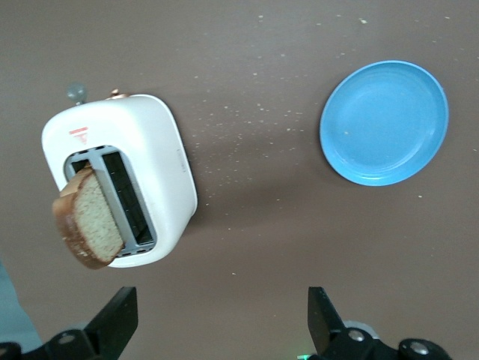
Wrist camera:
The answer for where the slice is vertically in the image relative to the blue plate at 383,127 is down.
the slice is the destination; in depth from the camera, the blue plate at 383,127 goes closer
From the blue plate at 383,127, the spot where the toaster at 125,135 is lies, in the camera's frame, 15 inches left, 1 inch down and 5 inches back.
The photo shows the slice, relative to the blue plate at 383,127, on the left.
